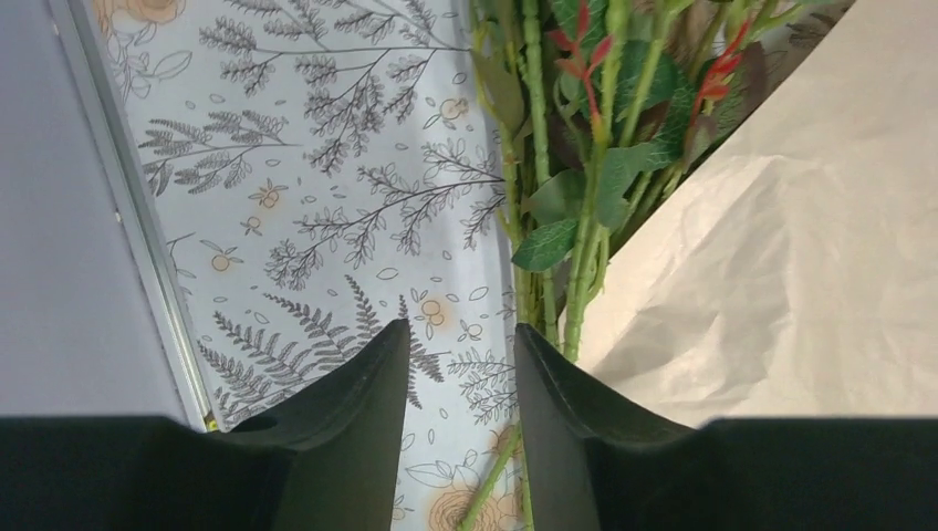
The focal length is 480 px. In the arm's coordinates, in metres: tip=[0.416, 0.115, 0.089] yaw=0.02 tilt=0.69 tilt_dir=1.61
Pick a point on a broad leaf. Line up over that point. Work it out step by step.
Broad leaf: at (545, 248)
Going straight down, the gripper lands at: (469, 278)
Gap right in the picture ≈ 0.029 m
Gap up in the picture ≈ 0.021 m
Picture right, in the arm's axes = (cos(yaw), sin(yaw)) = (cos(0.02), sin(0.02)) = (1.000, 0.020)
Picture up, in the arm's axes = (-sin(yaw), cos(yaw)) = (-0.020, 1.000)
Move = gap right × picture right + gap up × picture up = 0.029 × (1.000, 0.020) + 0.021 × (-0.020, 1.000) = (0.029, 0.022) m
Target = tip + move = (0.416, 0.115) + (0.029, 0.022) = (0.445, 0.137) m
Distance to move = √(0.029² + 0.022²) = 0.036 m
Lined up before the move (within 0.02 m)? 0.036 ≥ 0.02, so no
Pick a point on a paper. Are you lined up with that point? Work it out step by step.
Paper: at (763, 314)
Going straight down, the gripper lands at: (469, 278)
Gap right in the picture ≈ 0.130 m
Gap up in the picture ≈ -0.011 m
Picture right, in the arm's axes = (cos(yaw), sin(yaw)) = (cos(0.02), sin(0.02)) = (1.000, 0.020)
Picture up, in the arm's axes = (-sin(yaw), cos(yaw)) = (-0.020, 1.000)
Move = gap right × picture right + gap up × picture up = 0.130 × (1.000, 0.020) + (-0.011) × (-0.020, 1.000) = (0.130, -0.008) m
Target = tip + move = (0.416, 0.115) + (0.130, -0.008) = (0.546, 0.107) m
Distance to move = √(0.130² + (-0.008)²) = 0.130 m
Lined up (within 0.02 m)? 0.130 ≥ 0.02, so no
